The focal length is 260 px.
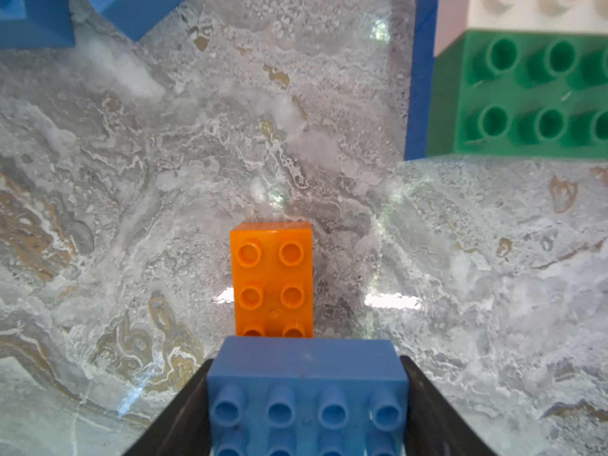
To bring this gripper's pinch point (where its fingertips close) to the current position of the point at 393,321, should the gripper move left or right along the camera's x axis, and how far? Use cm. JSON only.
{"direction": "right", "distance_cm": 4.3}

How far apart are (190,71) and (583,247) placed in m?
0.195

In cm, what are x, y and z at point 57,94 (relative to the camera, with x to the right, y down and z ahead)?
(-10.3, -5.3, 10.8)

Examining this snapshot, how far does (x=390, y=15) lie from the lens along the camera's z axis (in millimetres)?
103

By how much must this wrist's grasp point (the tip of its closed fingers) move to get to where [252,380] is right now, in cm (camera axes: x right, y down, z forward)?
(-1.7, -0.6, -1.8)

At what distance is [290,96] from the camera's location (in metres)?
0.108

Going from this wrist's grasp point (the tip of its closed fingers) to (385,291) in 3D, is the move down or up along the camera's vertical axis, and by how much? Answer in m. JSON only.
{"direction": "up", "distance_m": 0.021}

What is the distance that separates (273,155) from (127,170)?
2.53 inches

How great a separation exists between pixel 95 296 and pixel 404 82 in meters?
0.167

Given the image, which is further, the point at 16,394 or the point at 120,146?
the point at 16,394

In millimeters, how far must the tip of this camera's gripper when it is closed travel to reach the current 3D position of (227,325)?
49

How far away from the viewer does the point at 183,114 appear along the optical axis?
10.9 centimetres

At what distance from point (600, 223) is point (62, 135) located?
246mm

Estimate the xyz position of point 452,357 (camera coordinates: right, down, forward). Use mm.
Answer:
(76, 61, 130)

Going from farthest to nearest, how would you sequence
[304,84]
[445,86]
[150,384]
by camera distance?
[150,384] > [304,84] > [445,86]

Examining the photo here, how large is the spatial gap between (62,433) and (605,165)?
0.959 feet

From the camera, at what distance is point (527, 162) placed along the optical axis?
11.3cm

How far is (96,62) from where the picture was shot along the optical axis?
0.106 m

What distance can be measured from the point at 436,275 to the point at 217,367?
0.333 feet

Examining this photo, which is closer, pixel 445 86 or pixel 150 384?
pixel 445 86

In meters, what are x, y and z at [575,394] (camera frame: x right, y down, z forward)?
(0.144, 0.082, 0.133)

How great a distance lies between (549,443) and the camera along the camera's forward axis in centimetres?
13.9

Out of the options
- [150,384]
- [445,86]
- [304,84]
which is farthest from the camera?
[150,384]

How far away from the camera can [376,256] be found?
12.0cm

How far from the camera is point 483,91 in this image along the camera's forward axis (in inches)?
2.83

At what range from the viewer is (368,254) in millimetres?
120
